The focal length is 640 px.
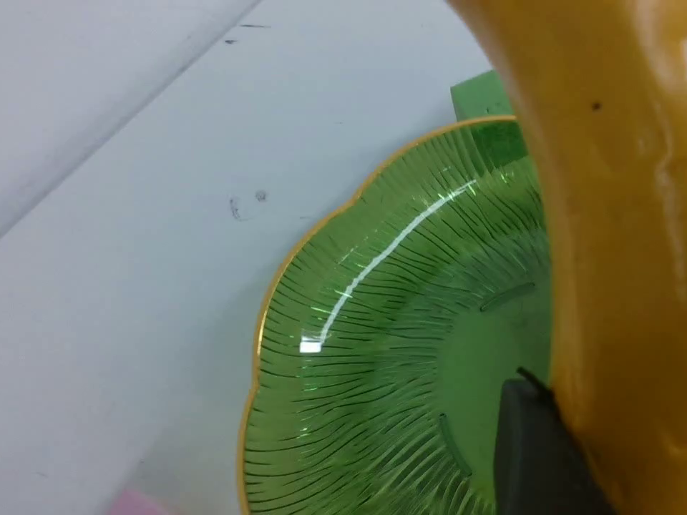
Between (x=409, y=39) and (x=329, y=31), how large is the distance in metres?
0.06

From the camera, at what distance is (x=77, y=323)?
1.181ft

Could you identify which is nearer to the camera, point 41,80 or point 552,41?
point 552,41

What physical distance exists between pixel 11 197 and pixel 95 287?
10.3 centimetres

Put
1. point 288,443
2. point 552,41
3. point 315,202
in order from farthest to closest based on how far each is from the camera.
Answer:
point 315,202, point 288,443, point 552,41

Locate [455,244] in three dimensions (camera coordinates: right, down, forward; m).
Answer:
(0.052, -0.006, 0.299)

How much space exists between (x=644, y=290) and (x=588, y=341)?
0.01 metres

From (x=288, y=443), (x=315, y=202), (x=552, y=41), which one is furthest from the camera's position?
(x=315, y=202)

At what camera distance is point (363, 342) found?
28.3 centimetres

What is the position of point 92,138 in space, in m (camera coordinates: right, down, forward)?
(-0.166, -0.079, 0.443)

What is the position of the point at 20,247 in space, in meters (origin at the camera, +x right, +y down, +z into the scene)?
(-0.197, -0.006, 0.408)

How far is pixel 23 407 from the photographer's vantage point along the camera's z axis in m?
0.34

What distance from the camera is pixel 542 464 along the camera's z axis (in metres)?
0.09

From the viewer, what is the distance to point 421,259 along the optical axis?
0.976 feet

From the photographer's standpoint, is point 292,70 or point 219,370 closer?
point 219,370

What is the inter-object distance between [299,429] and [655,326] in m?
0.20

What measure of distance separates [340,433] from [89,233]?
223 mm

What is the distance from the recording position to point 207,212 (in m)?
0.39

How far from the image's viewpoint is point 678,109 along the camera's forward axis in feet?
0.23

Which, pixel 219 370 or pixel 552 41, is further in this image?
pixel 219 370

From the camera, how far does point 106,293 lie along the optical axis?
368 millimetres

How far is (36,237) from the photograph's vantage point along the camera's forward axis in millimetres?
410

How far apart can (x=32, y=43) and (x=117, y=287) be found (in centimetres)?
15.2
